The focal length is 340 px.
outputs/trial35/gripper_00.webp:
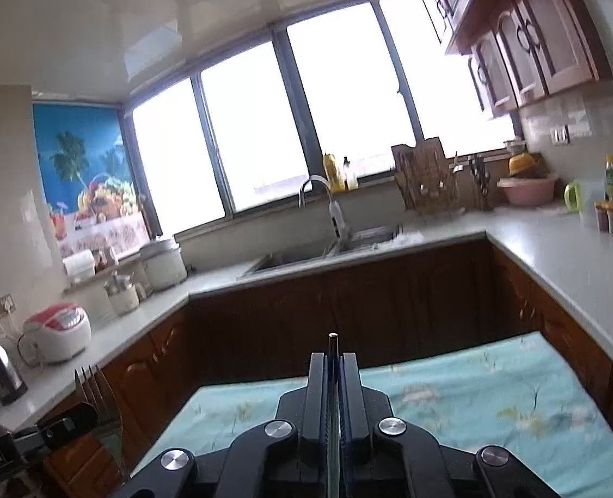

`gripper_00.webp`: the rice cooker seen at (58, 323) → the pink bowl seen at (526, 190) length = 1.99 m
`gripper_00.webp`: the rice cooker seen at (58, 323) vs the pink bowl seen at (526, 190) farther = The pink bowl
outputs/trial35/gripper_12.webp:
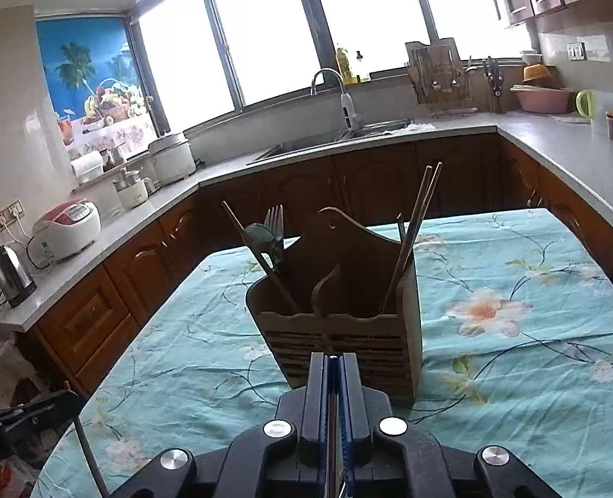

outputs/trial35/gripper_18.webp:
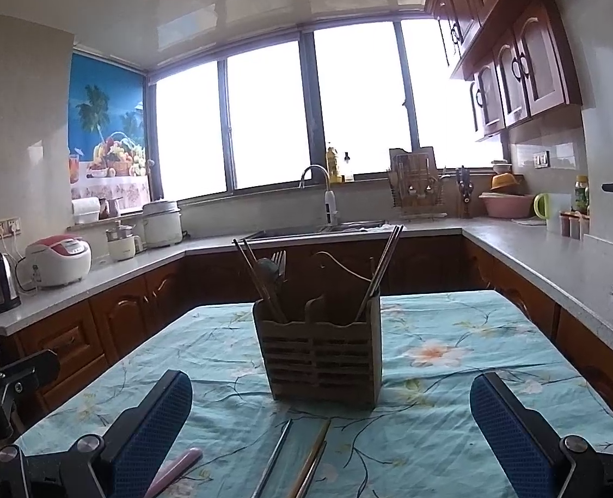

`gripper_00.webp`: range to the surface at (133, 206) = 2.08 m
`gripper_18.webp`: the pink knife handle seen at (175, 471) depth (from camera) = 0.26 m
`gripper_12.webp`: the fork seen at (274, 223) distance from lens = 0.32 m
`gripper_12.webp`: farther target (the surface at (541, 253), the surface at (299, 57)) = The surface at (299, 57)
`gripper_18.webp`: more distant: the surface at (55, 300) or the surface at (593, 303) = The surface at (55, 300)
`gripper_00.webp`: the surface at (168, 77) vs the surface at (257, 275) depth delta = 0.47 m
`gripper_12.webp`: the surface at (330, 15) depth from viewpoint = 1.54 m
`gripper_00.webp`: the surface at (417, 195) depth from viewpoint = 1.49 m
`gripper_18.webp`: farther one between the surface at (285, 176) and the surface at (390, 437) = The surface at (285, 176)
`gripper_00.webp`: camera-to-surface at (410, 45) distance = 1.59 m
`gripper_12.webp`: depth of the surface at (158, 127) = 2.08 m
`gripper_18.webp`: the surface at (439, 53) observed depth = 1.76 m
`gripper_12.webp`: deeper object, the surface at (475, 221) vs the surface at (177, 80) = The surface at (177, 80)
